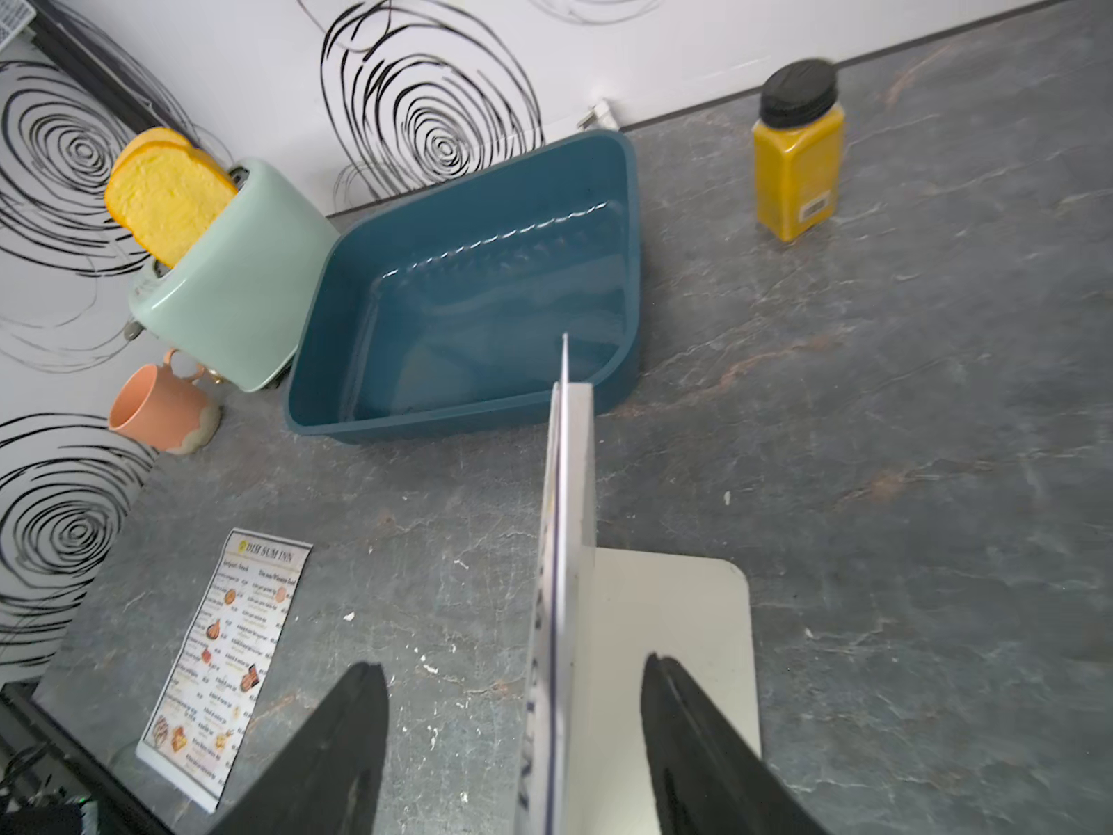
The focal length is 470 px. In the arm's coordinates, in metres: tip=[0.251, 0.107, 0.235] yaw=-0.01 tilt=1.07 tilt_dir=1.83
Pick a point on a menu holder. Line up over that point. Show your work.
Menu holder: pixel (668, 614)
Where the gripper would land: (527, 684)
Gap right in the image: about -0.002 m
Gap up in the image: about 0.048 m
Image right, in the arm's axes = (cos(yaw), sin(yaw)) = (cos(-0.01), sin(-0.01)) = (1.000, -0.010)
Image up, in the arm's axes = (-sin(yaw), cos(yaw)) = (0.010, 1.000)
Move = gap right * image right + gap up * image up = -0.002 * (1.000, -0.010) + 0.048 * (0.010, 1.000) = (-0.002, 0.048) m
New position = tip + move = (0.251, 0.107) + (-0.002, 0.048) = (0.249, 0.155) m
Length of the move = sqrt((-0.002)^2 + 0.048^2) = 0.048 m
Lined up to begin with (within 0.02 m)? 0.048 >= 0.02, so no
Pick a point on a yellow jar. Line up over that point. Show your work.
Yellow jar: pixel (798, 180)
Where the gripper would land: (527, 684)
Gap right in the image: about 0.136 m
Gap up in the image: about 0.293 m
Image right, in the arm's axes = (cos(yaw), sin(yaw)) = (cos(-0.01), sin(-0.01)) = (1.000, -0.010)
Image up, in the arm's axes = (-sin(yaw), cos(yaw)) = (0.010, 1.000)
Move = gap right * image right + gap up * image up = 0.136 * (1.000, -0.010) + 0.293 * (0.010, 1.000) = (0.139, 0.292) m
New position = tip + move = (0.251, 0.107) + (0.139, 0.292) = (0.390, 0.399) m
Length of the move = sqrt(0.139^2 + 0.292^2) = 0.323 m
Lined up to begin with (within 0.02 m)? 0.323 >= 0.02, so no
